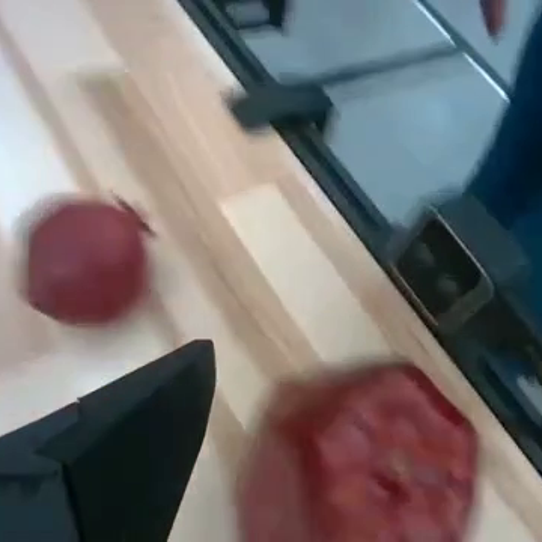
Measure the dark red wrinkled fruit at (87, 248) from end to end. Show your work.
True size ≈ 4.4 cm
Opposite edges: (84, 322), (90, 200)
Apparent size = √((90 - 84)² + (322 - 200)²) = 122 px
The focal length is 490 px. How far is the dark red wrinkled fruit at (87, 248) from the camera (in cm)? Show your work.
Depth = focal length × true size / apparent size = 490 × 4.4 / 122 = 17.7 cm
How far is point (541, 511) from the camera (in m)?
0.21
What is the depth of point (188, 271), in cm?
21.7
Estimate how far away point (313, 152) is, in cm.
27.3
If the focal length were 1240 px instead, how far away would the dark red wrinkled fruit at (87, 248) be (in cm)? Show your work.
Depth = focal length × true size / apparent size = 1240 × 4.4 / 122 = 44.7 cm
